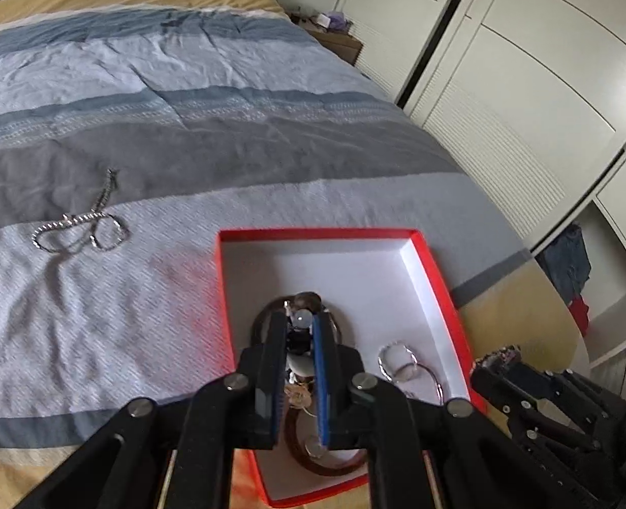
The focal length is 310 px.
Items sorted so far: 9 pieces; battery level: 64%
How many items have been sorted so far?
9 pieces

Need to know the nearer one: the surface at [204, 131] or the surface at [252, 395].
The surface at [252, 395].

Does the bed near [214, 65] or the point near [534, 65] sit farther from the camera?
The point near [534, 65].

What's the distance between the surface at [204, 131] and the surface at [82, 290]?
9.8 inches.

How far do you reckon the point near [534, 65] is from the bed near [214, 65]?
42.8 inches.

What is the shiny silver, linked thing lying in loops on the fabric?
It is a silver chain, like a necklace or bracelet.

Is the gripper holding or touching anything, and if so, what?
Unclear; perhaps jewellery between its fingers

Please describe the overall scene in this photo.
A robot gripper reaches over a bed with a striped bedspread in grey, white and yellow. An open box with a red rim holds several pieces of jewellery, and a silver chain lies on the bedspread to the left. White cabinet doors stand along the right side of the room.

